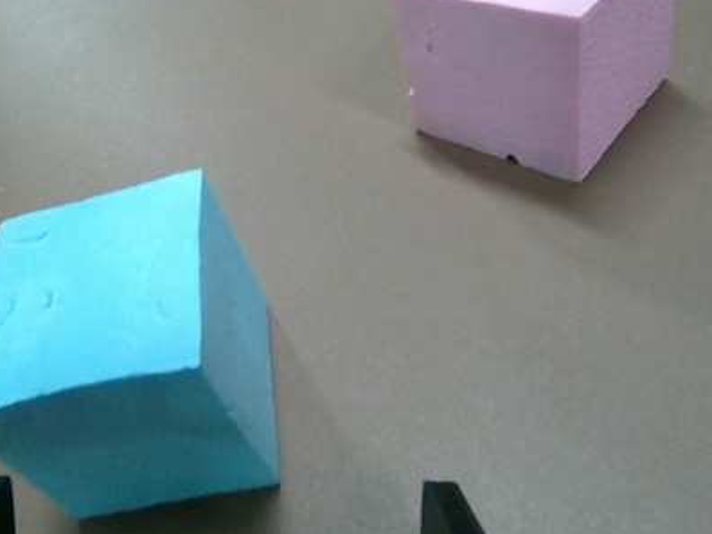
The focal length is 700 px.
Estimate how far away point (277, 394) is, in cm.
20.2
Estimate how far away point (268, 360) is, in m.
0.21
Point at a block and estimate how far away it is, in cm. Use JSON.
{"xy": [536, 13], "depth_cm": 18.7}
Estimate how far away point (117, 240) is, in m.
0.17
